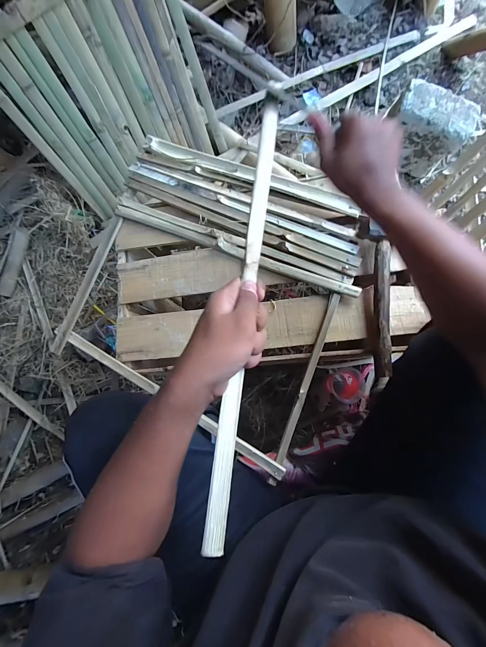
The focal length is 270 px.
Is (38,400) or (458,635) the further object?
(38,400)

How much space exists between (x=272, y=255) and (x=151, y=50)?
2.073 feet

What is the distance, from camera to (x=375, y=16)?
0.896 meters

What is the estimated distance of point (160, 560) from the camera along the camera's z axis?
1.012 ft

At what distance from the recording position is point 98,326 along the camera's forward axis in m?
0.837

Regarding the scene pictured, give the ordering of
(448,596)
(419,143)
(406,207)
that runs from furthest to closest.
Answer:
(419,143) > (406,207) > (448,596)

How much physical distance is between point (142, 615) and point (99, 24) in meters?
1.044

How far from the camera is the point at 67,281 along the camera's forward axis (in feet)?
3.045

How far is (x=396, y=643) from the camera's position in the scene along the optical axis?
87 mm

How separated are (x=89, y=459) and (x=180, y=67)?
912mm

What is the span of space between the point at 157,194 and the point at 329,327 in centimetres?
45.8

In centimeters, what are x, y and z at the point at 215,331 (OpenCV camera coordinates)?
(-2.5, 0.7, 24.5)

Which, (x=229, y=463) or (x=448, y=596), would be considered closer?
(x=448, y=596)

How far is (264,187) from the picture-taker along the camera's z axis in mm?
326

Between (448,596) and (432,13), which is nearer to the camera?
(448,596)

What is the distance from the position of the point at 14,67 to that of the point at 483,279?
1012mm

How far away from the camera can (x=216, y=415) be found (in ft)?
2.527

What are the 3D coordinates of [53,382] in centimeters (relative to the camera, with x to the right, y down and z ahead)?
(-59.0, 18.3, 84.6)

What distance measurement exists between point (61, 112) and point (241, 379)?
0.874 meters

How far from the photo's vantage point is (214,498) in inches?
9.98

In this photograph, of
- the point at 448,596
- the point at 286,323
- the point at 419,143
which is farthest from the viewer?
the point at 419,143

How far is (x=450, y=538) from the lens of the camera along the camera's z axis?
0.206 m

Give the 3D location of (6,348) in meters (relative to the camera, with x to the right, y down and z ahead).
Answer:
(-0.784, 0.082, 0.899)
